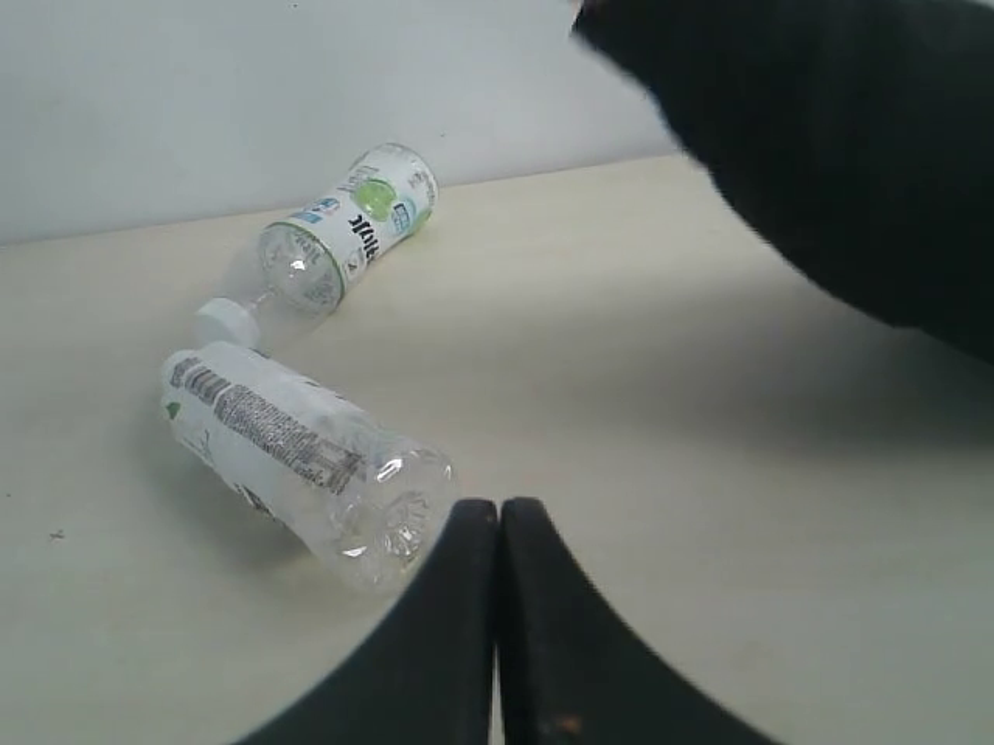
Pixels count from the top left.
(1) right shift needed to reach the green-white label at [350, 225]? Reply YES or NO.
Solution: NO
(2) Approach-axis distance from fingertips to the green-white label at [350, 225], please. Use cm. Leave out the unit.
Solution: 41.9
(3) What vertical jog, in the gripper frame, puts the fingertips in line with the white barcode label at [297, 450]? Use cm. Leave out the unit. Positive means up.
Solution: -8.0
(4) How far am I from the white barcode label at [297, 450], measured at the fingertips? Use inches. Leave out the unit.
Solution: 8.3
